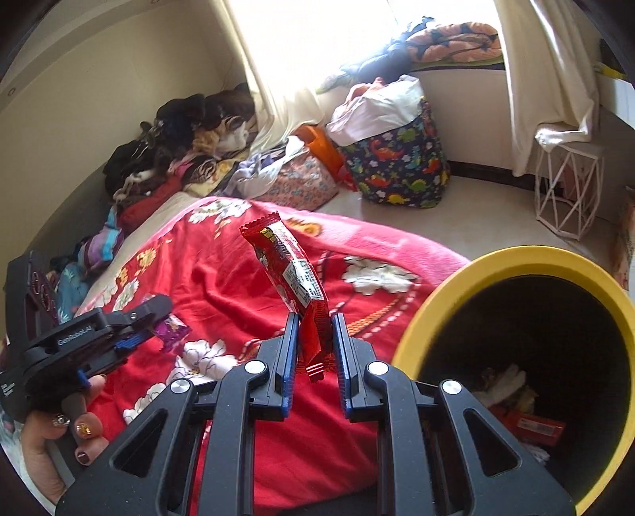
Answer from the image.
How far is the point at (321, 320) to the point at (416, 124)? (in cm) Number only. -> 103.2
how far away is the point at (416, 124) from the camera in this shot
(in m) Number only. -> 0.843
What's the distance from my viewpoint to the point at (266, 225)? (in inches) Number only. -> 5.4
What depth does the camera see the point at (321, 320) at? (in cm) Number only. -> 11.4
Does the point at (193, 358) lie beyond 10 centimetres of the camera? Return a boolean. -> True
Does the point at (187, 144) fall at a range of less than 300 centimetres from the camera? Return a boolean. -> True
